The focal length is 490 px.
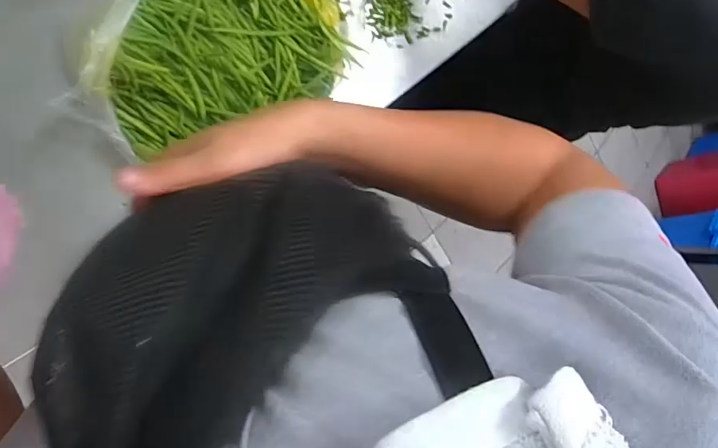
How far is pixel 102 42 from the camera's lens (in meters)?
0.46

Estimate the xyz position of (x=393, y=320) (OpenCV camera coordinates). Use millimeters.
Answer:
(17, 46, 230)

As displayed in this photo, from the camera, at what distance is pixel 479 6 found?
30.38 inches

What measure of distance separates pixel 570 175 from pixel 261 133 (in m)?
0.23

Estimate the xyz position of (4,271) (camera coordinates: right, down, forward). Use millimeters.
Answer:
(-441, 80, 505)

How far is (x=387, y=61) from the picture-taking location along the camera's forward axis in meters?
0.71

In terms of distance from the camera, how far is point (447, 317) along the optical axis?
22.9 centimetres

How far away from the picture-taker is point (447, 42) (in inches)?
29.57

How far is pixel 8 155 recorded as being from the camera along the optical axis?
49.5 centimetres

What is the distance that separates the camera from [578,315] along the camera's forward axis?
0.668 feet

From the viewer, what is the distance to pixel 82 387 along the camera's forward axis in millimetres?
182

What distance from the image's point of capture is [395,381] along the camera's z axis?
204mm

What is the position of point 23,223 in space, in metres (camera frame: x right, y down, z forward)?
(-0.417, 0.013, 0.516)
